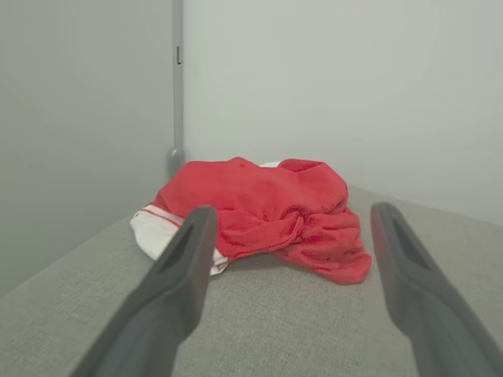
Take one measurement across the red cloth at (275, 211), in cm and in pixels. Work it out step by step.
Real span: about 20.5 cm
Opposite edges: (162, 188), (359, 228)
Span in the image = sqrt((359 - 162)^2 + (228 - 188)^2) = 201 px
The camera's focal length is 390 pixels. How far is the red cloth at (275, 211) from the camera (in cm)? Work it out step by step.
Depth = focal length * real span / span in the image = 390 * 20.5 / 201 = 39.8 cm
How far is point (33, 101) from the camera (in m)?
0.53
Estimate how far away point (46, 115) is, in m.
0.56
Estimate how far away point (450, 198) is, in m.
0.73
